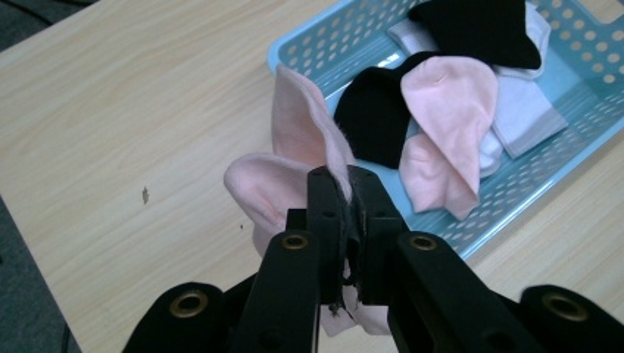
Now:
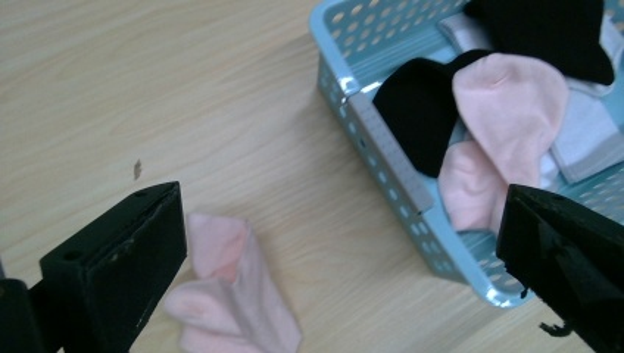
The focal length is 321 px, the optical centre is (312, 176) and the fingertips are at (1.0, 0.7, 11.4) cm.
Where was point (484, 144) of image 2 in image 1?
[432, 136]
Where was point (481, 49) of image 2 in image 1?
[425, 50]
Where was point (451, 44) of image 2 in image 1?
[400, 48]
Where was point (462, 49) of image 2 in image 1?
[410, 52]
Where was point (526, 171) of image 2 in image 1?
[468, 155]
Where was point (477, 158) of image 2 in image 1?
[429, 147]
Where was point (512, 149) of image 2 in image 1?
[455, 138]
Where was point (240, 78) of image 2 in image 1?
[221, 104]
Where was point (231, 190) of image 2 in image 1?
[226, 202]
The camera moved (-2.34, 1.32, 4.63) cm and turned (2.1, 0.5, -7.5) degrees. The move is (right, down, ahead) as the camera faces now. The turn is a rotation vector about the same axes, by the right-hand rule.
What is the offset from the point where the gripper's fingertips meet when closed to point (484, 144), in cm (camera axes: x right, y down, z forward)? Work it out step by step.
Same point in image 1: (432, 136)
Lens distortion: small
With the camera's turn undone = (432, 136) rotated by (-2.1, -0.5, 7.5) degrees = (432, 164)
Shift in x = 432 − 484 = -52 px
Pixels from centre = 432 − 312 = 120 px
Depth = (focal length × move right − pixels from centre × move ahead) / shift = (321 × (-2.34) − 120 × 4.63) / (-52) = (-751.14 − 555.6) / (-52) = -1306.74 / (-52) = 25.1 cm
Right of the camera ≈ 13.6 cm
Down from the camera ≈ -2.5 cm
Offset = (right, down, depth) − fingertips = (13.6, -2.5, 25.1) − (1.0, 0.7, 11.4) = (12.6, -3.2, 13.7) cm
Between the fingers? no
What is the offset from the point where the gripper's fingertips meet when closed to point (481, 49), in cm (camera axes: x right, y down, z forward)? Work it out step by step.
Same point in image 1: (425, 50)
Lens distortion: small
With the camera's turn undone = (425, 50) rotated by (-2.1, -0.5, 7.5) degrees = (435, 79)
Shift in x = 435 − 481 = -46 px
Pixels from centre = 435 − 312 = 123 px
Depth = (focal length × move right − pixels from centre × move ahead) / shift = (321 × (-2.34) − 123 × 4.63) / (-46) = (-751.14 − 569.49) / (-46) = -1320.63 / (-46) = 28.7 cm
Right of the camera ≈ 15.4 cm
Down from the camera ≈ -11.5 cm
Offset = (right, down, depth) − fingertips = (15.4, -11.5, 28.7) − (1.0, 0.7, 11.4) = (14.4, -12.2, 17.3) cm
Between the fingers? no
